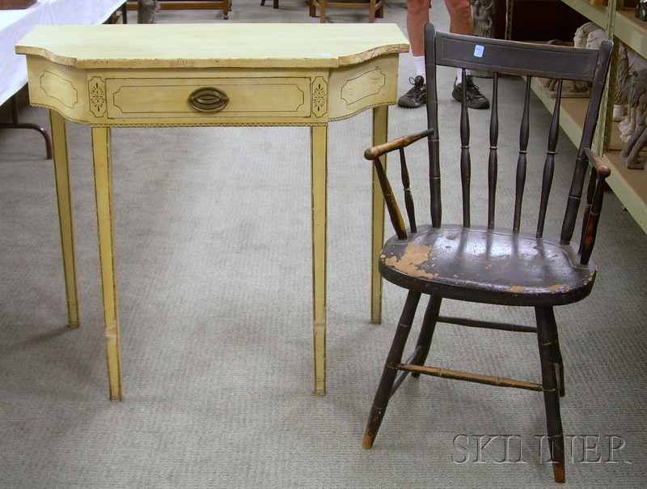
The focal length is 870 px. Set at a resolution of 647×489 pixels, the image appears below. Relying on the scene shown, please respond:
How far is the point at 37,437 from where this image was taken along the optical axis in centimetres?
200

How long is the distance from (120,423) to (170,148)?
219cm

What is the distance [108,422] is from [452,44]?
1.19 metres

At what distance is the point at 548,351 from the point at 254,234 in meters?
1.48

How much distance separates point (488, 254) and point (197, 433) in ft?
2.56

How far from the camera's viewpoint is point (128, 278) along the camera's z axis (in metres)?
2.75

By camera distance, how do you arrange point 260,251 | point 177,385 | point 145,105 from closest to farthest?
point 145,105, point 177,385, point 260,251

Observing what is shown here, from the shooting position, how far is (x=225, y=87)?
1.86 metres

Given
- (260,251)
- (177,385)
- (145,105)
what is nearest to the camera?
(145,105)

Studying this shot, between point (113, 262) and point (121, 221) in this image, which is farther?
point (121, 221)

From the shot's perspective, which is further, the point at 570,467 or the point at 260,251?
the point at 260,251

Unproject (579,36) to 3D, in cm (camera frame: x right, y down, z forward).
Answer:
(116, -94, 395)

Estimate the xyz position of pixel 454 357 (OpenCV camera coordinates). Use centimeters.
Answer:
(35, 30, 232)

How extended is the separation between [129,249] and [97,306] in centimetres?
40

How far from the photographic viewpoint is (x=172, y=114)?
6.17ft

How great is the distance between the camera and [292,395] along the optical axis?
85.1 inches

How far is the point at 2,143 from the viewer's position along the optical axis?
13.1ft

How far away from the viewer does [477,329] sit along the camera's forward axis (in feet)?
8.11

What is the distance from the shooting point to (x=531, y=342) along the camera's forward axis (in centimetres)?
240

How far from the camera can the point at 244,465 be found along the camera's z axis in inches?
75.0

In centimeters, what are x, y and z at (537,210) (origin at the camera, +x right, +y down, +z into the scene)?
(80, -13, 328)

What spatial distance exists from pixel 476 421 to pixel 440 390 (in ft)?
0.50

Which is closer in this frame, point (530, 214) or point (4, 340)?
point (4, 340)
